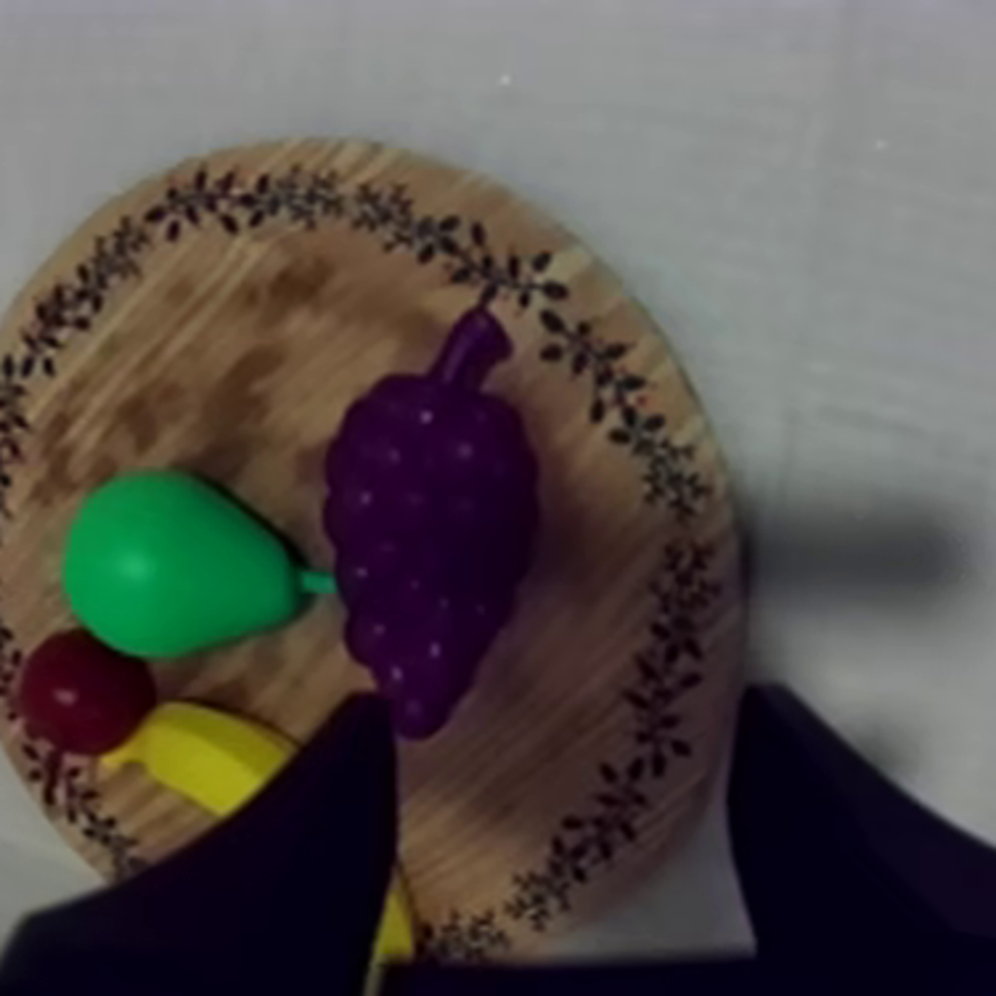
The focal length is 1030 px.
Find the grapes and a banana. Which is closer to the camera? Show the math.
Grapes: at (427, 531), depth ~ 30.8 cm
Banana: at (213, 756), depth ~ 35.2 cm
Compare the depths: 30.8 < 35.2
Closer to the camera: grapes
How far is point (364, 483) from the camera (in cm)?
31.0
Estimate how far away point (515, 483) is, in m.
0.312
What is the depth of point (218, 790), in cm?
35.0
